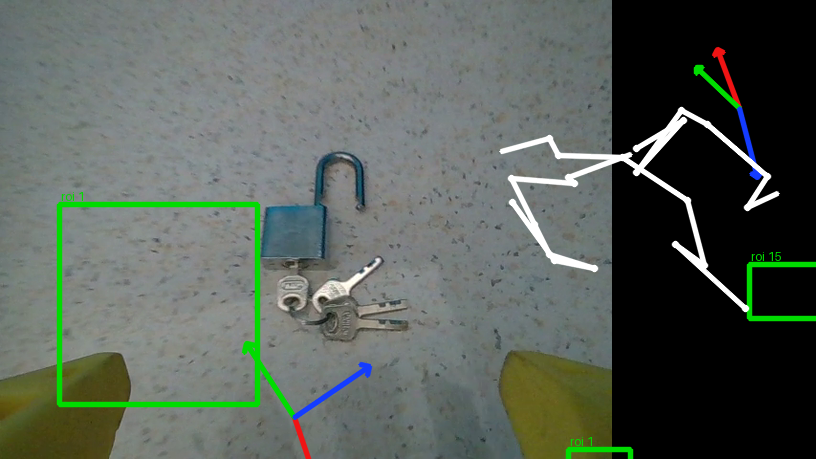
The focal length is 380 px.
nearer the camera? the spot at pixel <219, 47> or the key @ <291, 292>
The key @ <291, 292> is closer to the camera.
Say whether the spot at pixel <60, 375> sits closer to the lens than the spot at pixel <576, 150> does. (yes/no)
Yes
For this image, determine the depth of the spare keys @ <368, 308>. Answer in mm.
The spare keys @ <368, 308> sit about 161 mm away.
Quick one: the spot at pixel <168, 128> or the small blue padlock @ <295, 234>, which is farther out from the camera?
The spot at pixel <168, 128> is further.
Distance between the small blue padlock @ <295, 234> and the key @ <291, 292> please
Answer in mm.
About 25 mm, straight-line.
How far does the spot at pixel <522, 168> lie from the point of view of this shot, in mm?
Looks like 178 mm.
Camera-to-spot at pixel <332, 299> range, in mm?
Around 162 mm.
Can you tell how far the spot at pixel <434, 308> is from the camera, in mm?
Roughly 158 mm.
